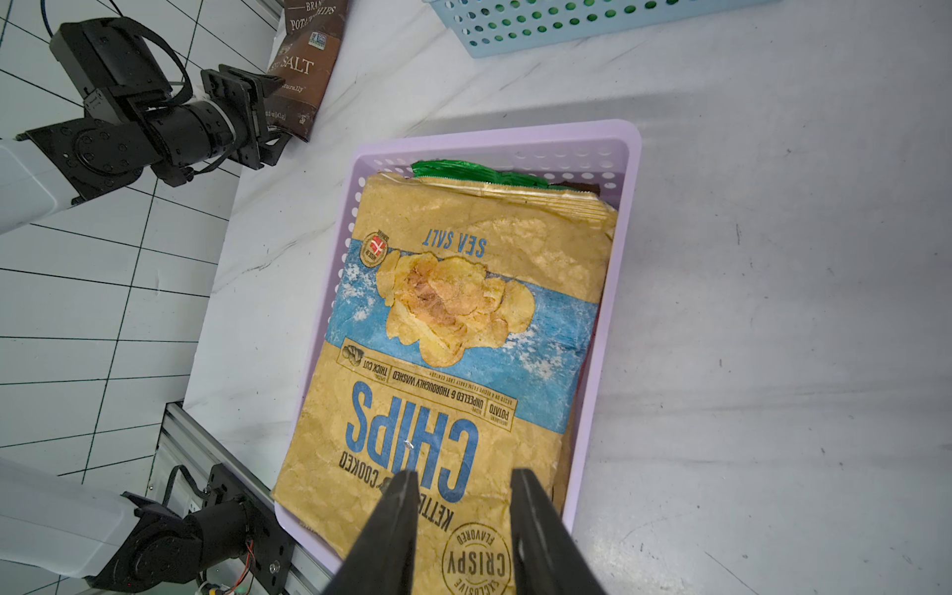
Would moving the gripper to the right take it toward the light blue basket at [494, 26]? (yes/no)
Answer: yes
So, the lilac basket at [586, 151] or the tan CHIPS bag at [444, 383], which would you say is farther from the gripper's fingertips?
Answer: lilac basket
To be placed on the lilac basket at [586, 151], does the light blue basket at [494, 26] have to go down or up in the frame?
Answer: down
